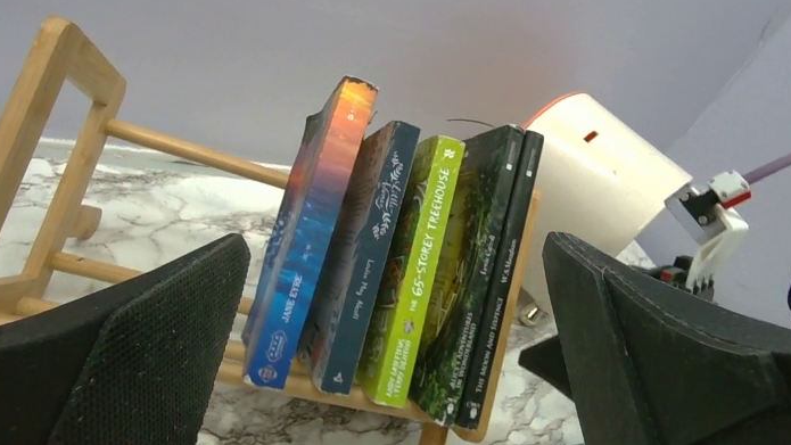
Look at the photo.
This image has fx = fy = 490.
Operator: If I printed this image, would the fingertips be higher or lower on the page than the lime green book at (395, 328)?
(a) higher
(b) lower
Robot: (a) higher
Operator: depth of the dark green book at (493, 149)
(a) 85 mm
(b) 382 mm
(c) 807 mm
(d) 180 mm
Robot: (b) 382 mm
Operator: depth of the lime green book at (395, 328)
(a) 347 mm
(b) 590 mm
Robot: (a) 347 mm
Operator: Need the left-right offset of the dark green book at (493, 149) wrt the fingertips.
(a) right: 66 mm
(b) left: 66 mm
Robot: (a) right: 66 mm
